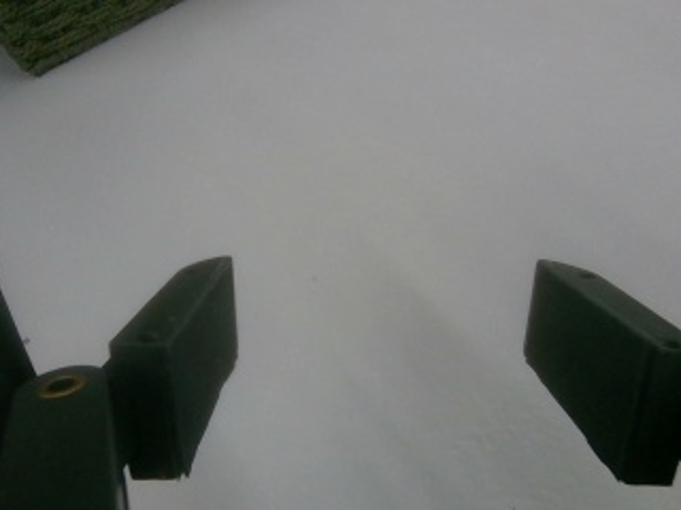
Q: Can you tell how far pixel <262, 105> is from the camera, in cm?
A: About 29.0 cm
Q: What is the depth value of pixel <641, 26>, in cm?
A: About 28.5 cm
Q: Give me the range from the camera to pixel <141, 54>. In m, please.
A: About 0.332 m
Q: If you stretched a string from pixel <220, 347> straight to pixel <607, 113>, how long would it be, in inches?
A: About 10.0 in
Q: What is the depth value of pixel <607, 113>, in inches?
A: About 9.9 in
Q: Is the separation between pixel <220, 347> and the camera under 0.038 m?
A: Nope
